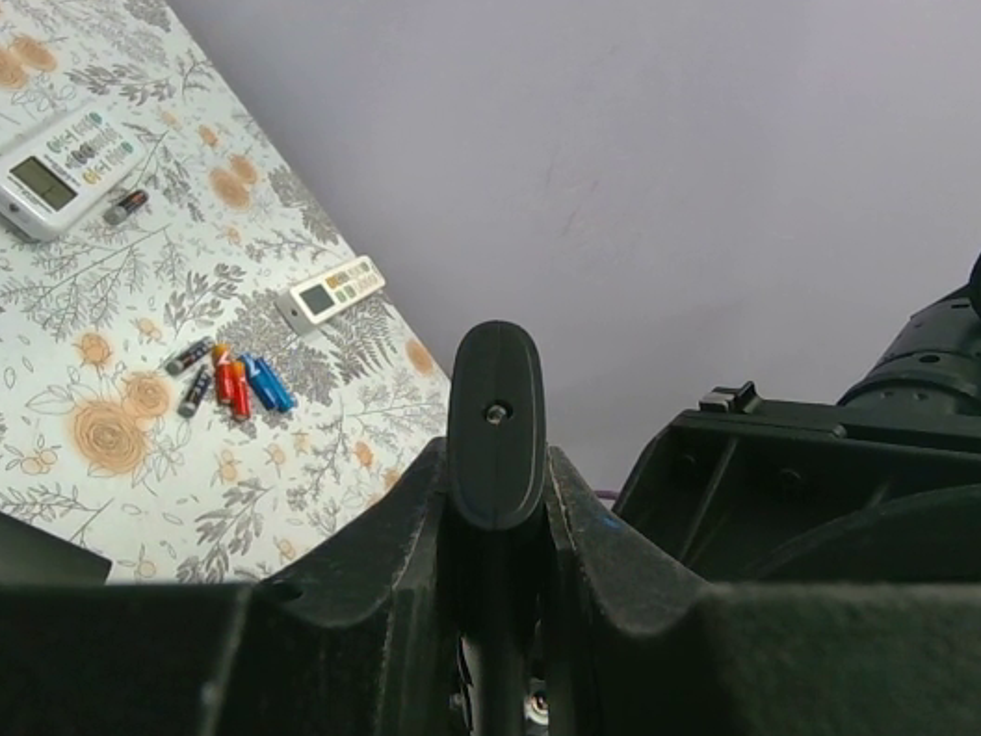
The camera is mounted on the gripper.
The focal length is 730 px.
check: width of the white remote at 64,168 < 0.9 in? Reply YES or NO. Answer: NO.
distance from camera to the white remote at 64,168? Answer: About 17 in.
